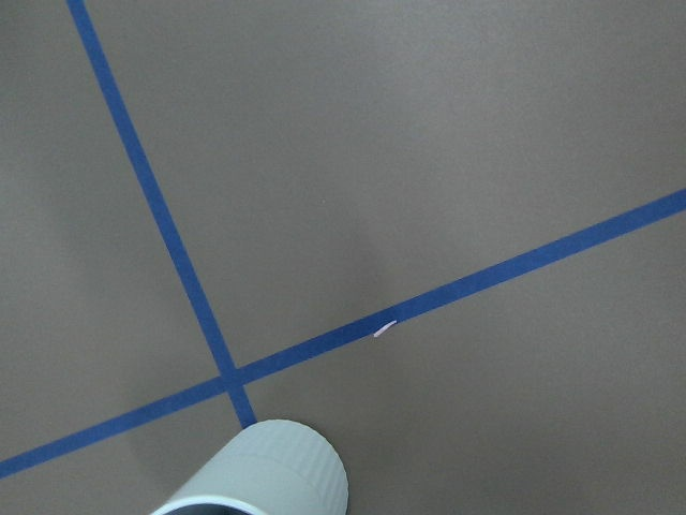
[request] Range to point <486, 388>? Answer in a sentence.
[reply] Its depth is about 0.263 metres.
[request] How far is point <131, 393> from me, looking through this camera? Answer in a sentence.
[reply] Point <131, 393> sits about 0.295 metres away.
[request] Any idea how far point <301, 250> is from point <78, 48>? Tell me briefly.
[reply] Roughly 0.180 metres.
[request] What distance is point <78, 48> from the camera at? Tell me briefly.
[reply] Roughly 0.293 metres.
